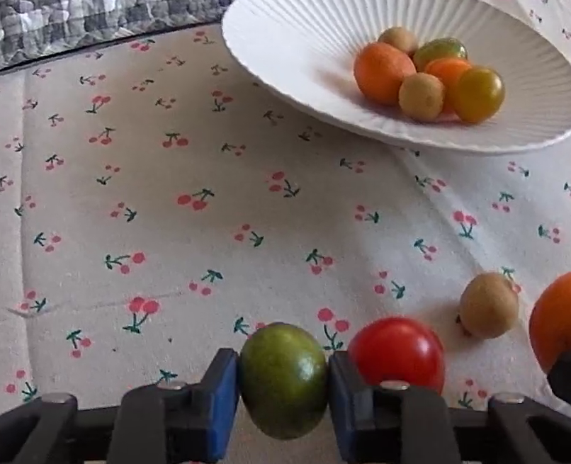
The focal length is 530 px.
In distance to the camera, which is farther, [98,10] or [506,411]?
[98,10]

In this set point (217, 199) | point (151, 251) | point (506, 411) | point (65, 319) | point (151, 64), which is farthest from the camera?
point (151, 64)

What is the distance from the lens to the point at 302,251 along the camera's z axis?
234mm

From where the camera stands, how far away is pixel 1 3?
0.328 m

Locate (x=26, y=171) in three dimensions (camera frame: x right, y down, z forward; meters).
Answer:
(-0.143, -0.034, 0.267)

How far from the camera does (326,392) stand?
14.1cm

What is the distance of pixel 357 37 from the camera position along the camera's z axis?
1.114 feet

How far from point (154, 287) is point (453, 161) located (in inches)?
6.73

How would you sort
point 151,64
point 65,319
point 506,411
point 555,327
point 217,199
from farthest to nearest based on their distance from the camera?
point 151,64 > point 217,199 > point 65,319 > point 555,327 > point 506,411

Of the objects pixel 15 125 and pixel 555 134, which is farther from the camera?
pixel 15 125

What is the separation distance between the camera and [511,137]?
24.1cm

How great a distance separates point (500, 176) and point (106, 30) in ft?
0.927

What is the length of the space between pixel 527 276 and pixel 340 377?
140 millimetres

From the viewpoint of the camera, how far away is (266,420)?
140 mm

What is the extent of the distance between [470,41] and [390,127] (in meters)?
0.144

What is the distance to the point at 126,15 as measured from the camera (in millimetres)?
350

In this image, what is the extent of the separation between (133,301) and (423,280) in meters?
0.124

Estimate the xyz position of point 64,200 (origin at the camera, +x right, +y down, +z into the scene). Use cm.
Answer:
(-11.2, -1.6, 25.3)

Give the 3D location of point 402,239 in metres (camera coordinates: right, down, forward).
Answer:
(0.054, 0.004, 0.238)

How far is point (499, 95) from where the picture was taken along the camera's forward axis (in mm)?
263

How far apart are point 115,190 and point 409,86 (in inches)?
6.41

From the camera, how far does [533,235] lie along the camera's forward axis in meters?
0.242

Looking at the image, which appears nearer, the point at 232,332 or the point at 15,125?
the point at 232,332
